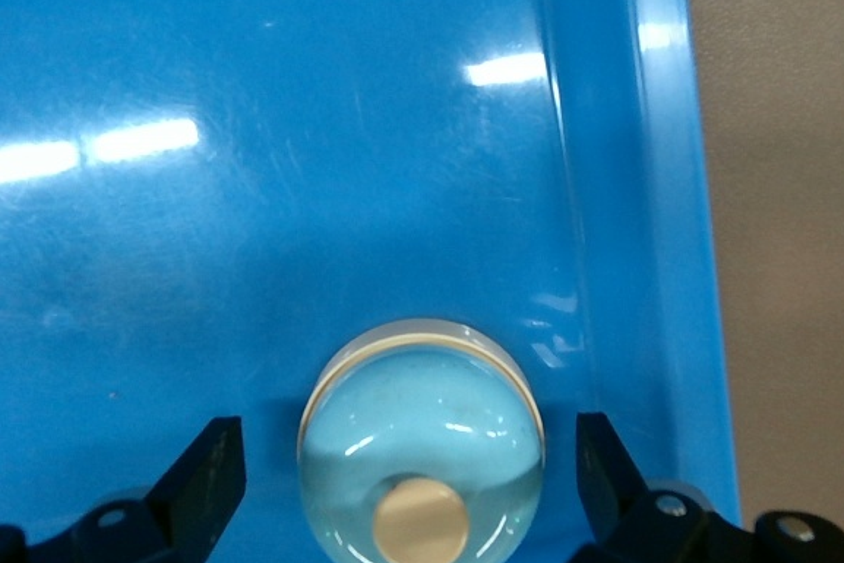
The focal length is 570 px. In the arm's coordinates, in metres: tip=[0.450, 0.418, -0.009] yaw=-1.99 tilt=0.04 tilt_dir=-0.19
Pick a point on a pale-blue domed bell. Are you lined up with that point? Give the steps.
Pale-blue domed bell: at (423, 452)
Where the gripper would land: (409, 424)
Gap right in the picture ≈ 0.006 m
Gap up in the picture ≈ 0.011 m (as if seen from straight overhead; perspective puts the point's pixel below the landing spot)
Picture right, in the arm's axes = (cos(yaw), sin(yaw)) = (cos(-1.99), sin(-1.99)) = (-0.407, -0.913)
Picture up, in the arm's axes = (-sin(yaw), cos(yaw)) = (0.913, -0.407)
Move = gap right · picture right + gap up · picture up = 0.006 · (-0.407, -0.913) + 0.011 · (0.913, -0.407) = (0.008, -0.010) m
Target = tip + move = (0.450, 0.418) + (0.008, -0.010) = (0.458, 0.408) m
Distance to move = √(0.008² + (-0.010)²) = 0.013 m
Lined up (within 0.02 m)? 0.013 < 0.02, so yes
